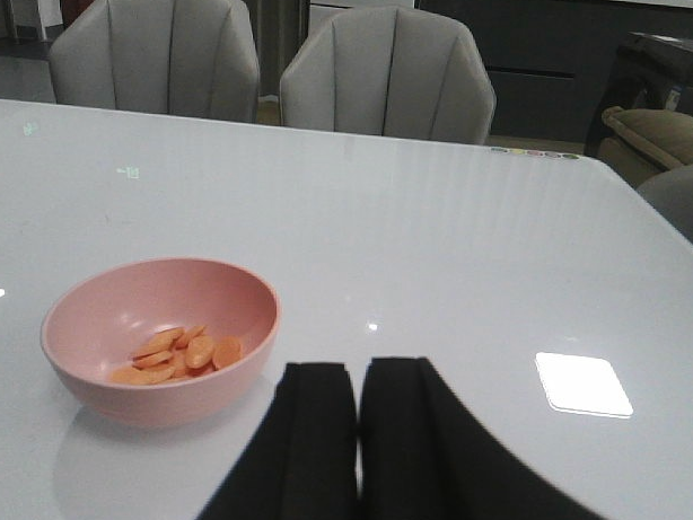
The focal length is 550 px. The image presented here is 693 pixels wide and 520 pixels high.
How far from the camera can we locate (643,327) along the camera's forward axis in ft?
1.567

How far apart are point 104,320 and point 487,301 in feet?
1.009

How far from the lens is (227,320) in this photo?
1.300ft

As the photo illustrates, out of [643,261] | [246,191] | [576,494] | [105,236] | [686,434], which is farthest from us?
[246,191]

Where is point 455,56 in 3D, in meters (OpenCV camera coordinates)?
(0.243, -0.454, 1.241)

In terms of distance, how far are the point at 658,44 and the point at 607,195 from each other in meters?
1.418

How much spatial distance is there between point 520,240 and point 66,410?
18.08 inches

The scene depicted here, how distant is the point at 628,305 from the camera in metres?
0.507

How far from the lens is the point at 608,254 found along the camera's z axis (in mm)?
595

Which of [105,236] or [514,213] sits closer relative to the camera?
[105,236]

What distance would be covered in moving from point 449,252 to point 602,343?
0.171 m

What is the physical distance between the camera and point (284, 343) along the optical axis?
41.4 centimetres

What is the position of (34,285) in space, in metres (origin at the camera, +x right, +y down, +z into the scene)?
(-0.252, 0.021, 0.451)

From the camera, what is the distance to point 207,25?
51.37 inches

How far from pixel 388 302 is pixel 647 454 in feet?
0.695

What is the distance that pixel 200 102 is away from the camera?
1.346 m

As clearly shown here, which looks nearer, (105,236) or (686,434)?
(686,434)

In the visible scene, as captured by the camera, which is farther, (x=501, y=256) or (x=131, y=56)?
(x=131, y=56)

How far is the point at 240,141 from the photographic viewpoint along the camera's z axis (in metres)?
0.822

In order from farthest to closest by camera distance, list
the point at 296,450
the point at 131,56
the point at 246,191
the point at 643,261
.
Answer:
1. the point at 131,56
2. the point at 246,191
3. the point at 643,261
4. the point at 296,450

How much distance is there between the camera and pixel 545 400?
0.385 m

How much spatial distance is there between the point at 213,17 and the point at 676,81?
1.356m

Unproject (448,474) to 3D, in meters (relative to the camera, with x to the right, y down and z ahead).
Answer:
(0.015, 0.031, 0.080)
